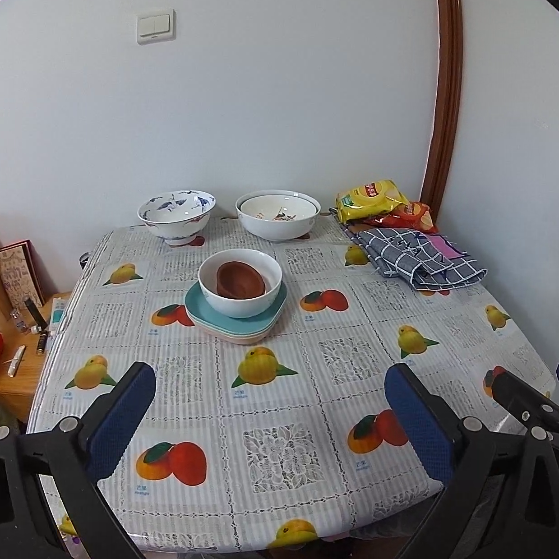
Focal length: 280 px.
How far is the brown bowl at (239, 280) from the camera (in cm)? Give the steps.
Actual size ≈ 7.1 cm
Opposite edges: (216, 280), (263, 280)
Size in pixels = 263 − 216 = 47 px
Distance = focal length × actual size ÷ size in pixels = 280 × 7.1 ÷ 47 = 42.3 cm
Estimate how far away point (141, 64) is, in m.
0.434
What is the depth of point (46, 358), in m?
0.333
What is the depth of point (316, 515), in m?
0.209
